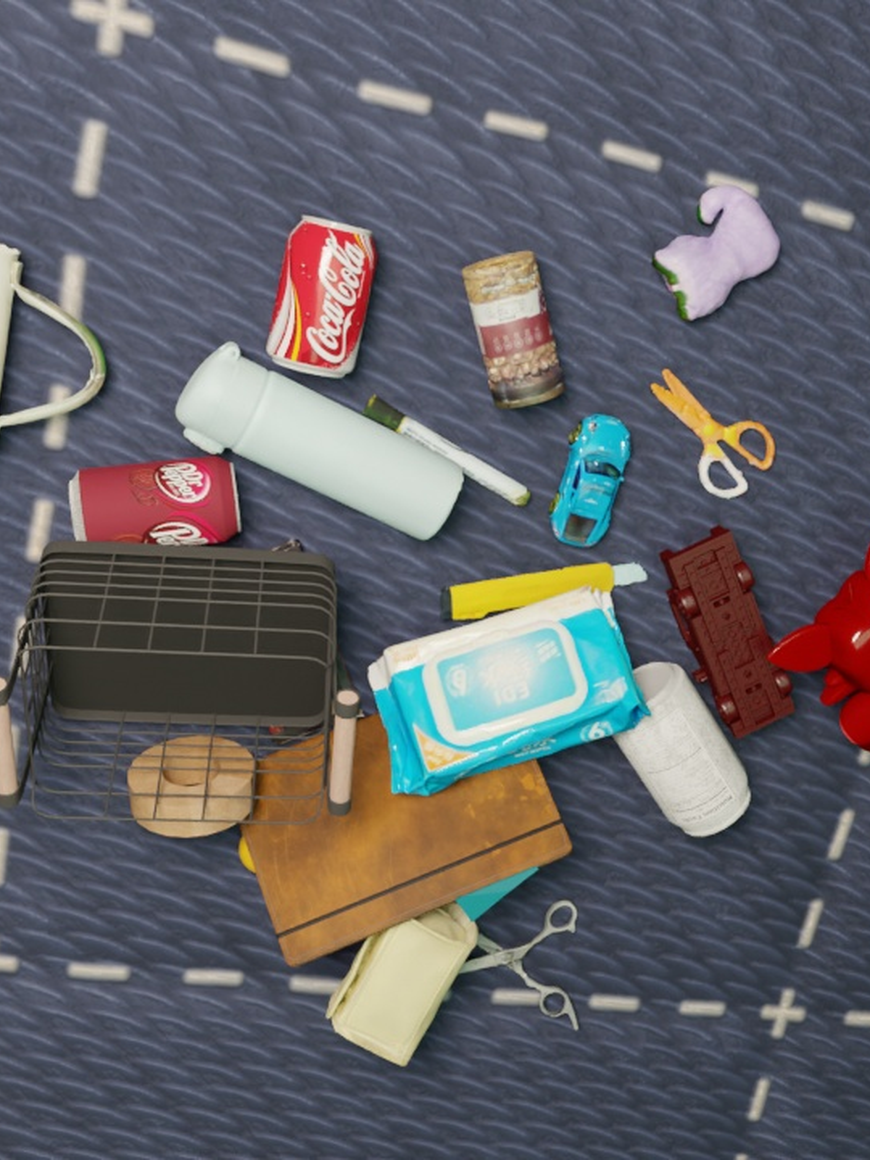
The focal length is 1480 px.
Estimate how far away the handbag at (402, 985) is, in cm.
119.6
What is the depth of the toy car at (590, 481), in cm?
116.1
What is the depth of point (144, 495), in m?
1.034
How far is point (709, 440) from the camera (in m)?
1.178
